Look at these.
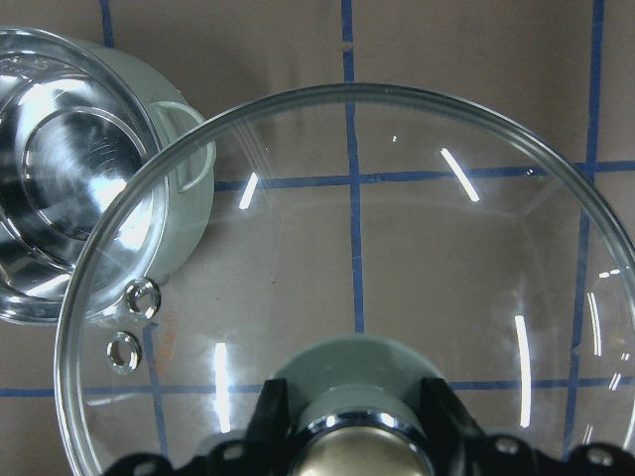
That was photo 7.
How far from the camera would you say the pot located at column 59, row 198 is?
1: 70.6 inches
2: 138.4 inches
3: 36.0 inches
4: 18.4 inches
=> 4
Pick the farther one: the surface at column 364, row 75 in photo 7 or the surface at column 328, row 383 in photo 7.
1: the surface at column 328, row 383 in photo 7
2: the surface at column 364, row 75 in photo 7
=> 2
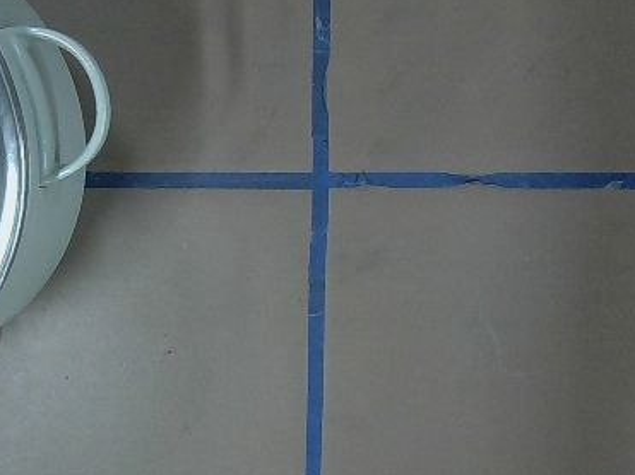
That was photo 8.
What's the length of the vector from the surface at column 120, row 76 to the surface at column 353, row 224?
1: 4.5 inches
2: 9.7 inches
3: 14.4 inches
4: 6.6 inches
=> 4
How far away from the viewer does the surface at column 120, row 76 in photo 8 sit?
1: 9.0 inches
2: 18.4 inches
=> 2
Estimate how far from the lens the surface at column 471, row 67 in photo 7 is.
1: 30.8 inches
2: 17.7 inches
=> 2
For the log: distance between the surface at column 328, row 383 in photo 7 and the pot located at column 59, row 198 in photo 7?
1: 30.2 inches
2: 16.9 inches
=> 2
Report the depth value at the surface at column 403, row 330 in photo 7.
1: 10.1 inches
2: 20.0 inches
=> 2
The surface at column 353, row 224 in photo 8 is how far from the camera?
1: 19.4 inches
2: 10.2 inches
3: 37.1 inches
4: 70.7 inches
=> 1
